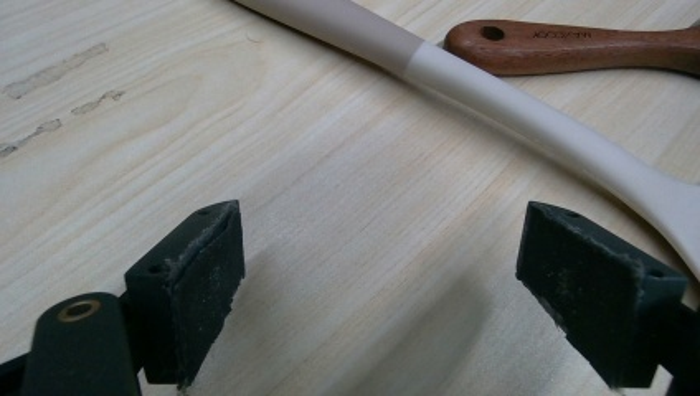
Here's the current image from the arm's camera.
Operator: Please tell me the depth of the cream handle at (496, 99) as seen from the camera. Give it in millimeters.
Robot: 124
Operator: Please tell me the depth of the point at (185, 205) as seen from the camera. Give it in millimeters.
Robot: 116
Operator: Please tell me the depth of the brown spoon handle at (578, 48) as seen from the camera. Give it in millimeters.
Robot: 142
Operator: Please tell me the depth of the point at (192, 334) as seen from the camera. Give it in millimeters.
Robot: 67
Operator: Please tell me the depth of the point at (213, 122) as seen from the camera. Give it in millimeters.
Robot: 131
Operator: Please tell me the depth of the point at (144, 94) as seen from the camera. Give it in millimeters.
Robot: 134
